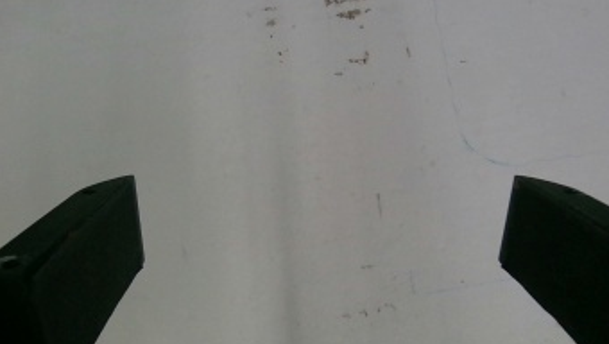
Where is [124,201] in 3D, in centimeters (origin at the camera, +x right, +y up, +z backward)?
(-4.1, -0.7, -8.6)

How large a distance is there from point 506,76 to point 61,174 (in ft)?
0.976

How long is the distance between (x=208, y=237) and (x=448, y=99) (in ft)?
0.595

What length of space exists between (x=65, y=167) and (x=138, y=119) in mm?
53

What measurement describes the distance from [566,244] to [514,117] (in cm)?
21.7

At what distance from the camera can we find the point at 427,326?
24.3 cm

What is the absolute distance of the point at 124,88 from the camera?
0.786ft

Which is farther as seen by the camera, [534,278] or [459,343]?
[459,343]

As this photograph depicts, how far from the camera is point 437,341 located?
0.243m

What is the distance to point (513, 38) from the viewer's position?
0.278m

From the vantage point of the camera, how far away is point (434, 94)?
0.870 ft

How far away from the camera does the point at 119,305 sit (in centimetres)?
22.1

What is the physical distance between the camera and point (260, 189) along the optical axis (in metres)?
0.242

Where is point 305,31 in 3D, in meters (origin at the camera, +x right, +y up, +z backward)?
(0.000, 0.094, -0.260)

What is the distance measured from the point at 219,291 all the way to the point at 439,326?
137 mm

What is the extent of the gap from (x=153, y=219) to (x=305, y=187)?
9.5 cm

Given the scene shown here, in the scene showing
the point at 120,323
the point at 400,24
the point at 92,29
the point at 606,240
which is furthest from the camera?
the point at 400,24

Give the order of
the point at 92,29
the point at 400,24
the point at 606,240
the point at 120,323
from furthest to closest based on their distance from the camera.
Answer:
1. the point at 400,24
2. the point at 92,29
3. the point at 120,323
4. the point at 606,240

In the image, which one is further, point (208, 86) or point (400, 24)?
point (400, 24)

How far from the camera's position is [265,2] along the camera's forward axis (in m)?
0.259

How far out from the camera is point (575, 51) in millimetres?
283

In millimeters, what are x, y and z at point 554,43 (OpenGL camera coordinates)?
(176, 91, -282)

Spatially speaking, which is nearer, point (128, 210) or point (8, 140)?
point (128, 210)
